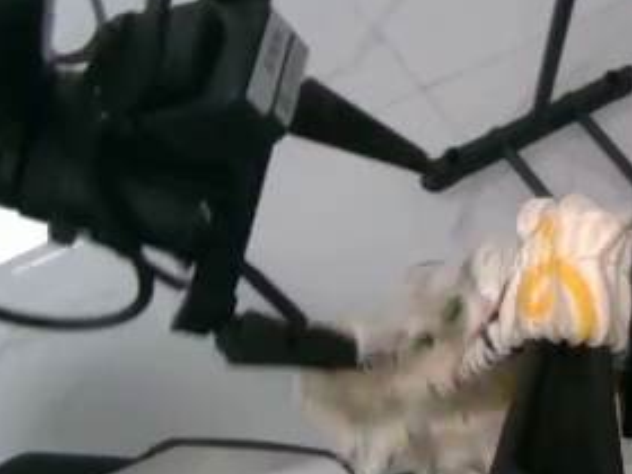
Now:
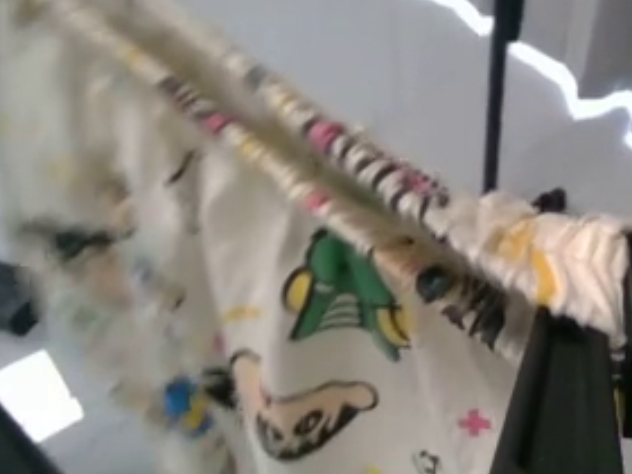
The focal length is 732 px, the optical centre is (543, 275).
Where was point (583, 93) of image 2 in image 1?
out of view
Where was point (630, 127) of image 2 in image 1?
out of view
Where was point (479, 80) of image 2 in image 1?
out of view
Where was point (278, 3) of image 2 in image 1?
out of view
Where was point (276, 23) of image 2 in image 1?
out of view
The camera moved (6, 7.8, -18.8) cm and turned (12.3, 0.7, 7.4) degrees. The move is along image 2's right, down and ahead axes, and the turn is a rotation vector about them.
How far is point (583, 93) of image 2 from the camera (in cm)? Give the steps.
In image 1: out of view, so can't triangulate
Depth ≈ 159.6 cm
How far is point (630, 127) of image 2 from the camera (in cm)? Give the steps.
In image 1: out of view, so can't triangulate
Depth ≈ 157.2 cm
